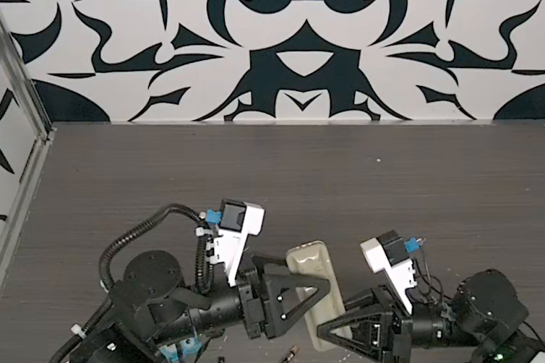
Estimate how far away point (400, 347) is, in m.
0.612
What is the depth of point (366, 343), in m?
0.648
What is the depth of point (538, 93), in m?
1.209
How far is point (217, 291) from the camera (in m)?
0.604
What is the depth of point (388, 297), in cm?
65.7
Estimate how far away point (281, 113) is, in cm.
126.1
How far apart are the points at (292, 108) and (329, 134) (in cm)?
10.7
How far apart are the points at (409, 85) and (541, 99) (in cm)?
30.5
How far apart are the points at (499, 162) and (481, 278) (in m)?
0.687
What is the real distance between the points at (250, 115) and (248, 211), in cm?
68.5
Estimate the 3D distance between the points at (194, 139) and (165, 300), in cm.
72.1
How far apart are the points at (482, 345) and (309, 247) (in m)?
0.219
